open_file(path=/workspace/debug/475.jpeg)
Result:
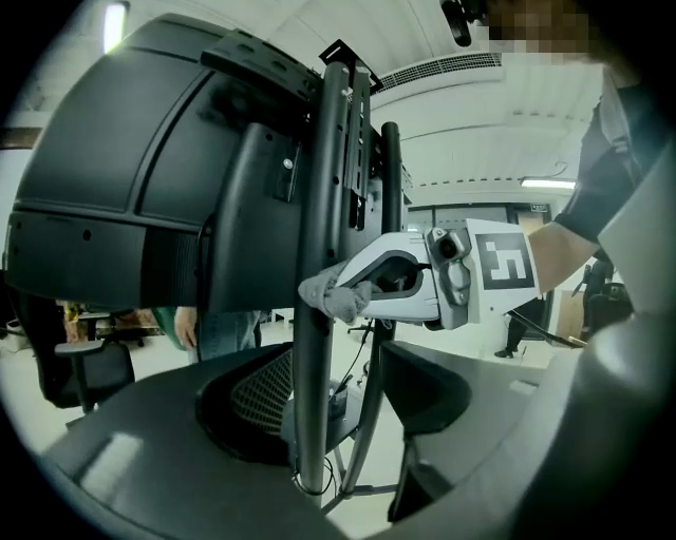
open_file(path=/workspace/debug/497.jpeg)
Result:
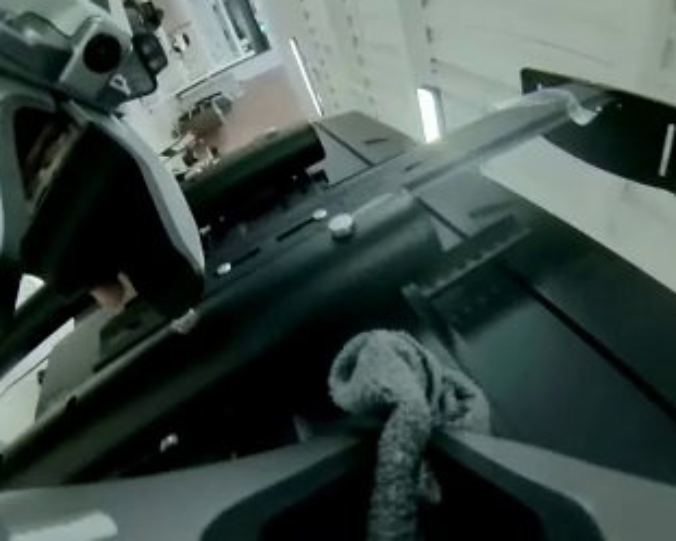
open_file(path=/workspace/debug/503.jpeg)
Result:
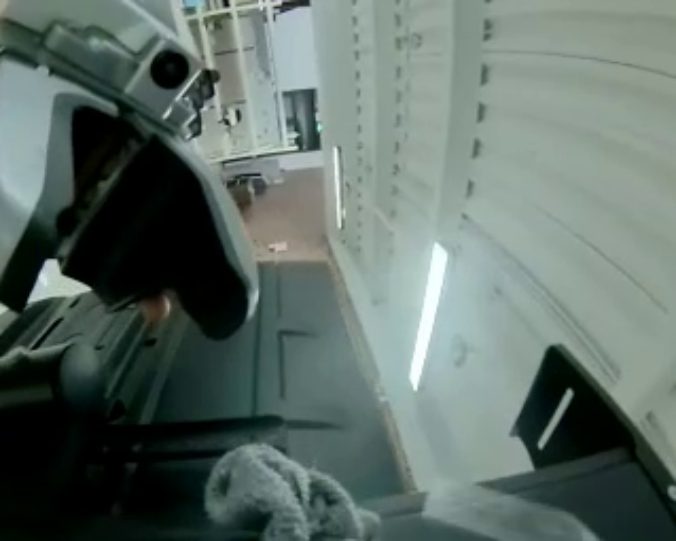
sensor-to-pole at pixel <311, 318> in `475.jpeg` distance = 0.173 meters
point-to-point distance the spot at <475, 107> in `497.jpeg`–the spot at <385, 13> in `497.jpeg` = 1.256 meters
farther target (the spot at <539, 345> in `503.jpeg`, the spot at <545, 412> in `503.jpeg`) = The spot at <539, 345> in `503.jpeg`
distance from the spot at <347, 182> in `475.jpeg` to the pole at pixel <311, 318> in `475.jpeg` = 0.236 meters
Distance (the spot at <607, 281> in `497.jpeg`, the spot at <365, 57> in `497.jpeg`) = 3.839 meters
